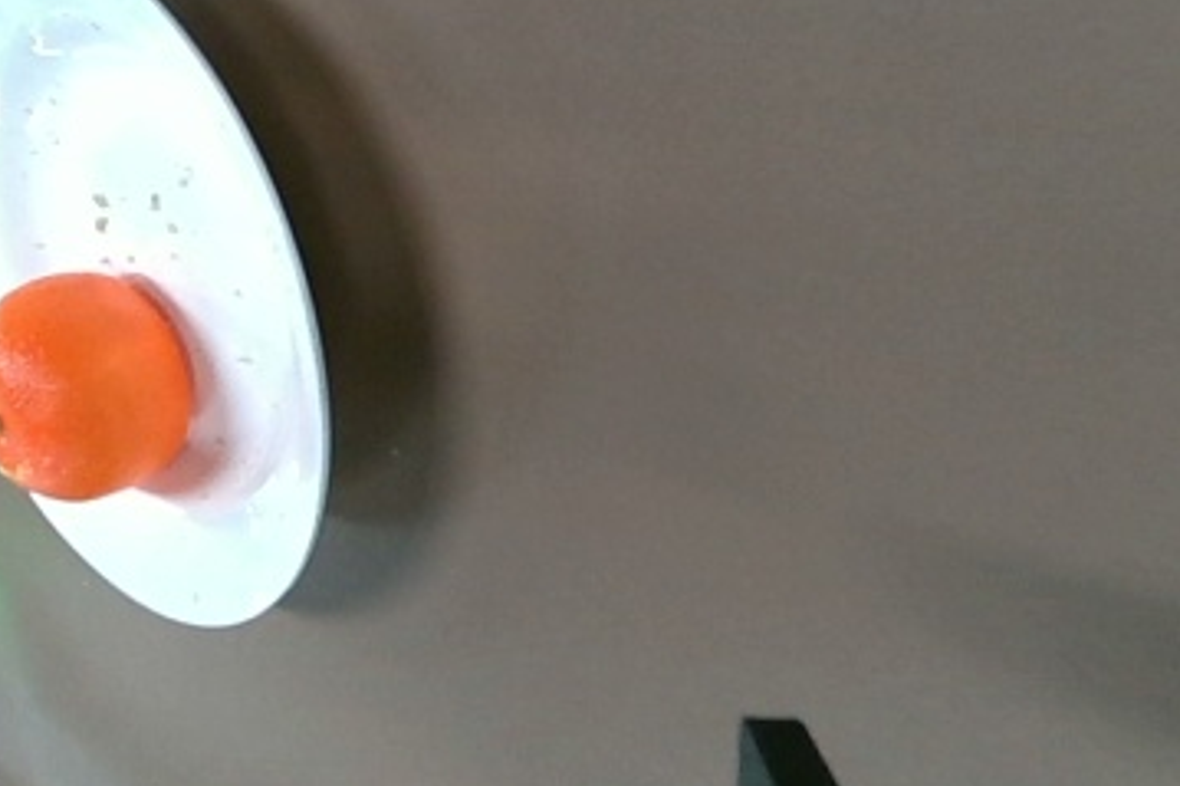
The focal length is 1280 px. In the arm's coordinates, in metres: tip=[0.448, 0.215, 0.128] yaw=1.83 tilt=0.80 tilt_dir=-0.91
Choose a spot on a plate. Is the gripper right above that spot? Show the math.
Plate: pixel (47, 116)
Where the gripper would land: (848, 388)
Error right in the picture ≈ -0.279 m
Error up in the picture ≈ 0.007 m
Picture right, in the arm's axes = (cos(yaw), sin(yaw)) = (cos(1.83), sin(1.83)) = (-0.256, 0.967)
Picture up, in the arm's axes = (-sin(yaw), cos(yaw)) = (-0.967, -0.256)
Move = error right × picture right + error up × picture up = -0.279 × (-0.256, 0.967) + 0.007 × (-0.967, -0.256) = (0.065, -0.272) m
New position = tip + move = (0.448, 0.215) + (0.065, -0.272) = (0.513, -0.057) m
Length of the move = √(0.065² + (-0.272)²) = 0.280 m
Lined up (within 0.02 m)? 0.280 ≥ 0.02, so no
